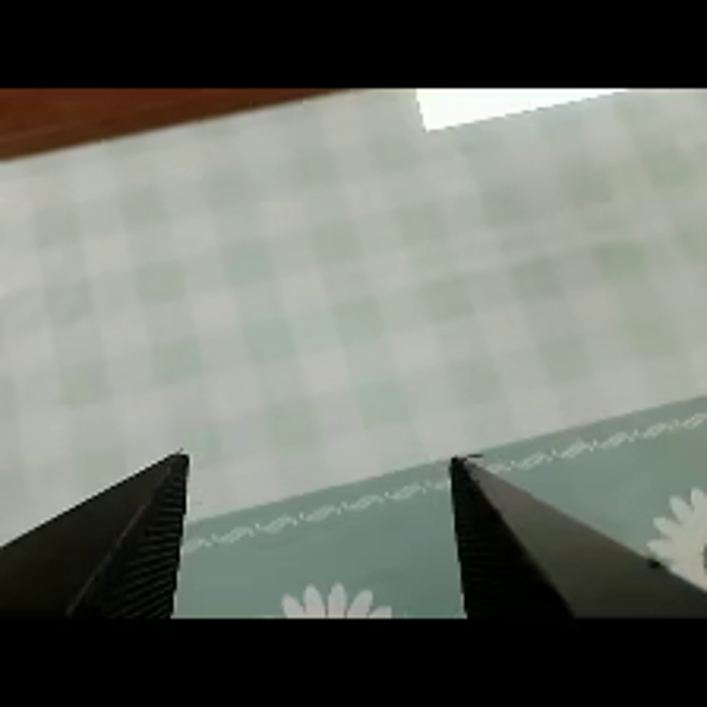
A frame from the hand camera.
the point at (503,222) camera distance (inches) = 26.2
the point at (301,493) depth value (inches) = 23.5
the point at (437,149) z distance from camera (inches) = 27.0
